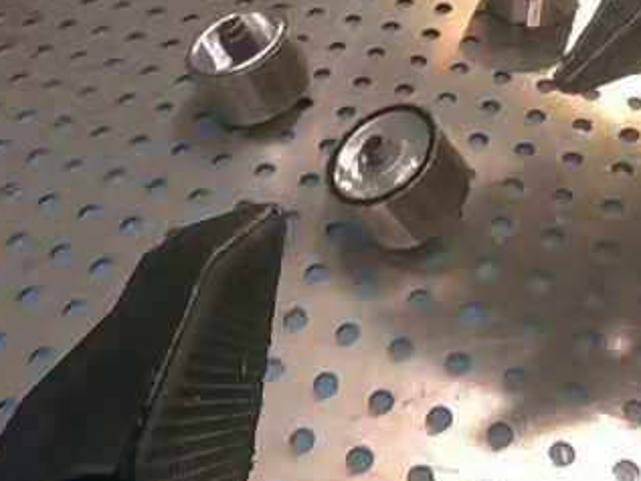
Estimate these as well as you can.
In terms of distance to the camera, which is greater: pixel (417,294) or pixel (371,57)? Pixel (371,57).
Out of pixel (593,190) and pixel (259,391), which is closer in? Pixel (259,391).
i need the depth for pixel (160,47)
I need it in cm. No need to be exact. 29 cm.
